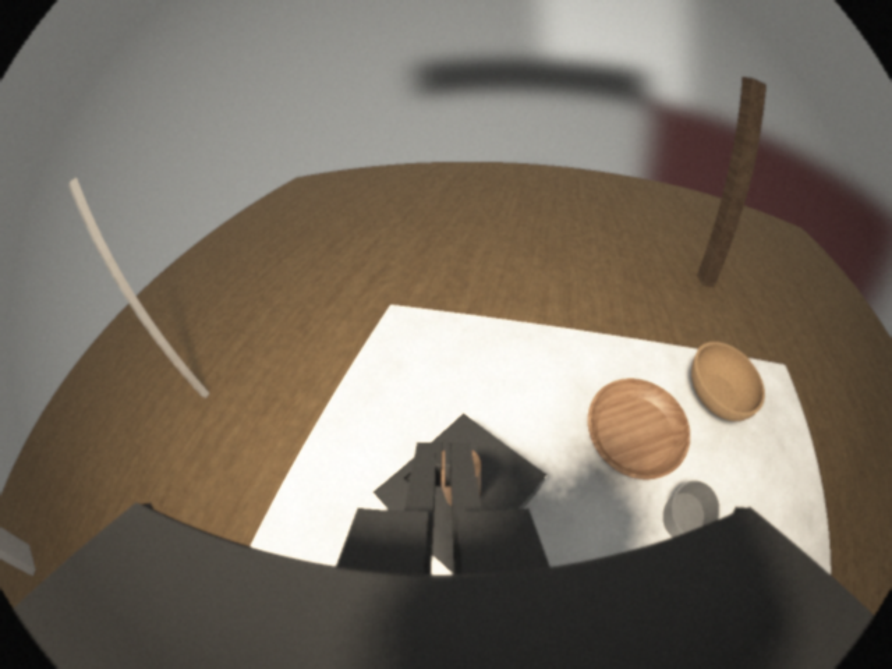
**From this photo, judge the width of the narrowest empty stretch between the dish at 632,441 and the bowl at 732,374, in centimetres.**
2.8 cm

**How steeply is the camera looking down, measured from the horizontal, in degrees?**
44 degrees

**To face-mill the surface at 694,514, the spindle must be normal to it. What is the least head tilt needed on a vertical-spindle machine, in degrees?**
0 degrees

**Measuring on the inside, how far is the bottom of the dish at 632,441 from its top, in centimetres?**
1.3 cm

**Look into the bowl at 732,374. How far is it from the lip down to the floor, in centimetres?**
3.1 cm

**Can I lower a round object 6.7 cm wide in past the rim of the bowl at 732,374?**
yes

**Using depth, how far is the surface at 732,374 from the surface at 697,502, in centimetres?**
17.9 cm

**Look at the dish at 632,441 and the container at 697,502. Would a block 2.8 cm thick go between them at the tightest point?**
no

